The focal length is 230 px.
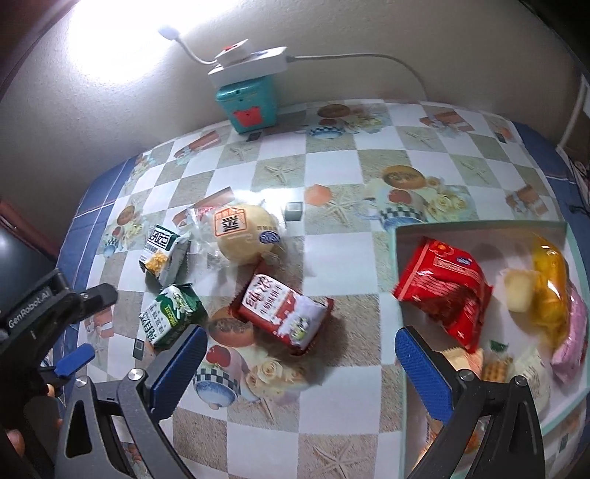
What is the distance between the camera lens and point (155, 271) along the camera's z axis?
215 millimetres

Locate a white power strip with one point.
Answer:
[249, 64]

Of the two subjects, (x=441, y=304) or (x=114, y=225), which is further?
(x=114, y=225)

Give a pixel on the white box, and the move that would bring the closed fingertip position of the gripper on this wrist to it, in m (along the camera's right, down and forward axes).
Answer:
(399, 235), offset (0.084, -0.056, 0.049)

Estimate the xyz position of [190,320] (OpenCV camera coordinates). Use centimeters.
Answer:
(-10.7, 6.0, 20.0)

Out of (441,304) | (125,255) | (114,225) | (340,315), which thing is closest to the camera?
(441,304)

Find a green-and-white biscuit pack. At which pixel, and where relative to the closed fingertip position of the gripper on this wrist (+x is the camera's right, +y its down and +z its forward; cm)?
(171, 313), offset (-12.4, 1.6, 6.1)

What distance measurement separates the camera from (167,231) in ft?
0.765

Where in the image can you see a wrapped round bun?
(245, 234)

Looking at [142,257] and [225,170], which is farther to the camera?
[225,170]

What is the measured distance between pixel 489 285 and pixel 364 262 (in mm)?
136

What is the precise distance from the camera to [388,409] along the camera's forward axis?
0.147 m

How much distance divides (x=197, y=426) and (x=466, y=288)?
26.7 centimetres

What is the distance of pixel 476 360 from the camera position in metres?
0.117

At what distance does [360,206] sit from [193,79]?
37.0cm

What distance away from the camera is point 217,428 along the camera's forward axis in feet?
0.526

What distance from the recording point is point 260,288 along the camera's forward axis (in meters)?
0.185

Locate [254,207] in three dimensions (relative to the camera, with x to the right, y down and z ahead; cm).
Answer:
(-4.0, -4.7, 19.8)

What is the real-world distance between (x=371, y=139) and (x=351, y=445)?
351 mm

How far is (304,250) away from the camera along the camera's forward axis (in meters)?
0.219

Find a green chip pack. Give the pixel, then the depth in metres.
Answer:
(162, 254), 0.219 metres

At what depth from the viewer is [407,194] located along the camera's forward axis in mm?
223

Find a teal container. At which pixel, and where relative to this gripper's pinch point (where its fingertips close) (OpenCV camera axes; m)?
(250,103), offset (-0.072, -0.267, 0.142)
